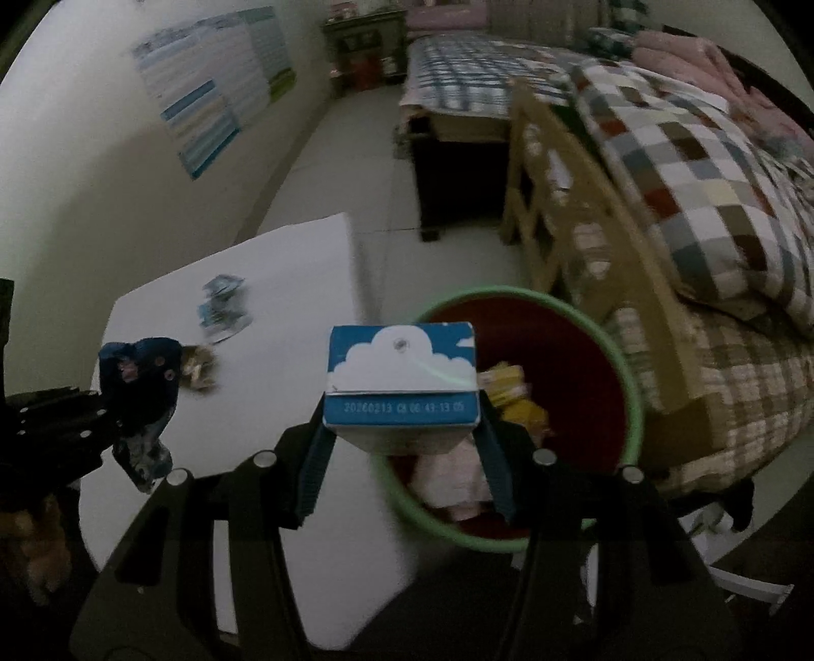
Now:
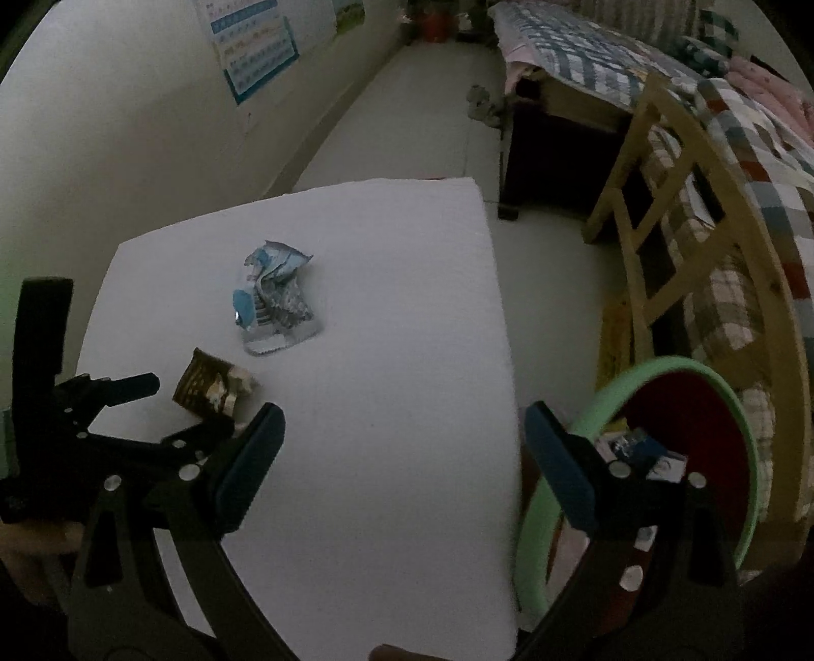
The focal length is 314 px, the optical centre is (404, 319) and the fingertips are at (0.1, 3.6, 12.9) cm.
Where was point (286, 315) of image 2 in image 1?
[230, 315]
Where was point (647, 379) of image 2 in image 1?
[450, 301]
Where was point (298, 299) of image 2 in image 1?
[235, 304]
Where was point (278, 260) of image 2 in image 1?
[223, 285]
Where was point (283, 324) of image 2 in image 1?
[229, 321]
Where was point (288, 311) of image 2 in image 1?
[231, 312]
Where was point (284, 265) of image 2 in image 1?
[227, 287]
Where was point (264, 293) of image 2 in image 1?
[215, 304]
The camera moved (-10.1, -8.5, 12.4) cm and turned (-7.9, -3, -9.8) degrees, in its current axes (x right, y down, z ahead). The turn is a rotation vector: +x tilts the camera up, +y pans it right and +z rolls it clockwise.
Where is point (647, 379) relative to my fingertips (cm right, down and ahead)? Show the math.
Same point in image 1: (450, 301)
Lens distortion: too large to triangulate
Estimated depth ~ 15.7 cm
Right of the camera ~ 15.9 cm
Down from the camera ~ 3.9 cm
Offset = (right, down, depth) - fingertips = (15.9, 3.9, 15.7) - (0.1, 3.6, 12.9) = (15.8, 0.3, 2.8) cm
Between the fingers? no
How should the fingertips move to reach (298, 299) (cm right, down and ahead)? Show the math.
Same point in image 1: (235, 304)
Lens distortion: too large to triangulate
Estimated depth ~ 22.7 cm
Right of the camera ~ -8.0 cm
Down from the camera ~ -1.5 cm
Offset = (right, down, depth) - fingertips = (-8.0, -1.5, 22.7) - (0.1, 3.6, 12.9) = (-8.1, -5.1, 9.8) cm
Between the fingers? no
